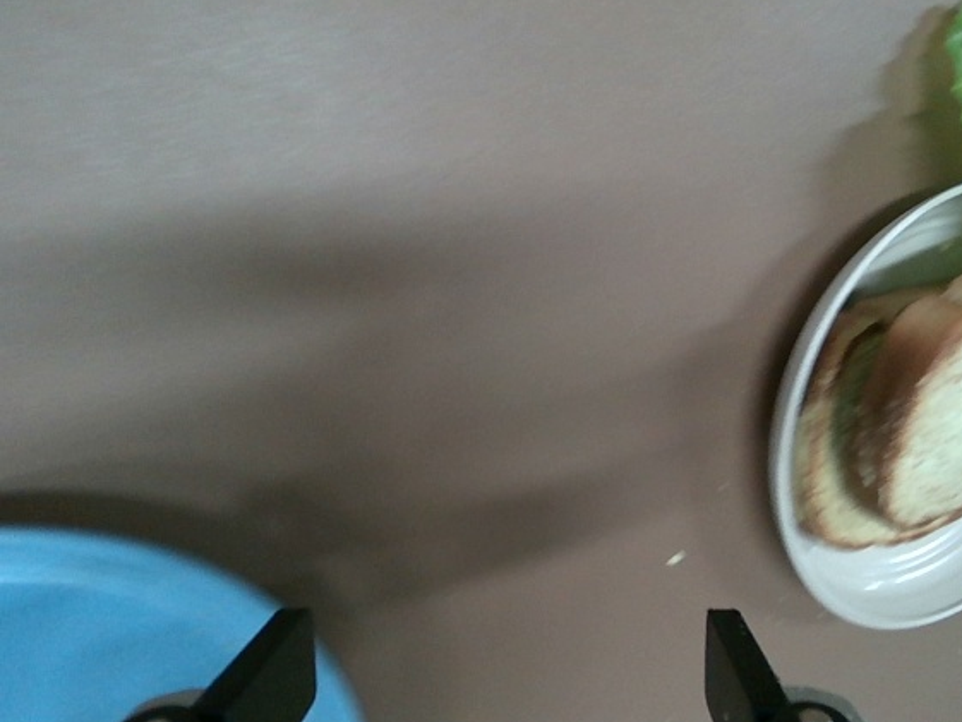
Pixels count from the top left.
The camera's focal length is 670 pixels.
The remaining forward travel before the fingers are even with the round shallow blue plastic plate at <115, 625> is 2.6 centimetres.
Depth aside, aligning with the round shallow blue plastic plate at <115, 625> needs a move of 11.7 centimetres to the left and 1.4 centimetres down.
